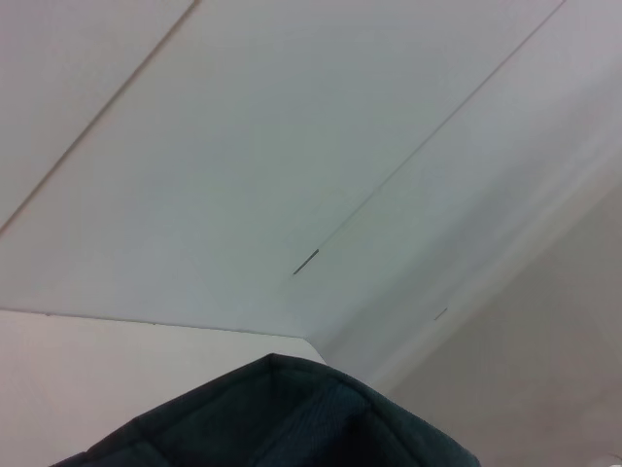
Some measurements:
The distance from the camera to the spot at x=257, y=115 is 46.0 centimetres.
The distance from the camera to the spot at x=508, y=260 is 141.3 centimetres.
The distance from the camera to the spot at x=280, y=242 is 63.8 centimetres.
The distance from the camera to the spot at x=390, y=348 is 133.2 centimetres.
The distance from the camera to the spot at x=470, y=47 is 58.3 centimetres.
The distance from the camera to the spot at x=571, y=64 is 76.8 centimetres.
